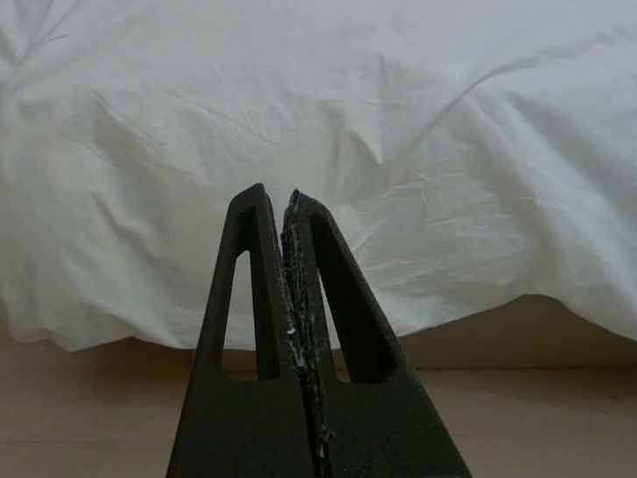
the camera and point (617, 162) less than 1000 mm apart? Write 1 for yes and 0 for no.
1
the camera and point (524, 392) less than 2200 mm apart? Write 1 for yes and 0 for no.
1
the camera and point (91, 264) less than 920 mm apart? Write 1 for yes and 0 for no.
1
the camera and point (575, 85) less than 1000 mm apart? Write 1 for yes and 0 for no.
1
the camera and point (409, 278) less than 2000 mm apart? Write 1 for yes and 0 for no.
1
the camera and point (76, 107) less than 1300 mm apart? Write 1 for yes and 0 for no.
1
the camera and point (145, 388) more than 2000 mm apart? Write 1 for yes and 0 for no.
0
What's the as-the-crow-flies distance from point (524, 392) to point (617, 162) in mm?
501 mm
